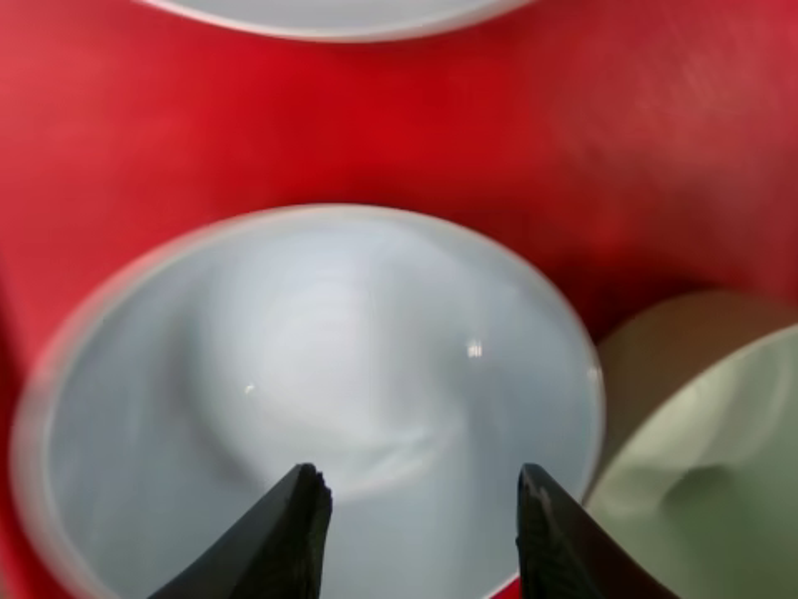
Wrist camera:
Please say if the pale blue bowl located at (306, 383) is on the left or right of the tool. Tell me briefly.
Answer: Going by the photo, left.
I'm trying to aim at the red tray located at (640, 150) — tell me the sideways and up/down shift. Tell me briefly.
Answer: Move 6.1 cm right and 4.4 cm up.
The mint-green bowl located at (790, 450) left of the gripper?
Answer: no
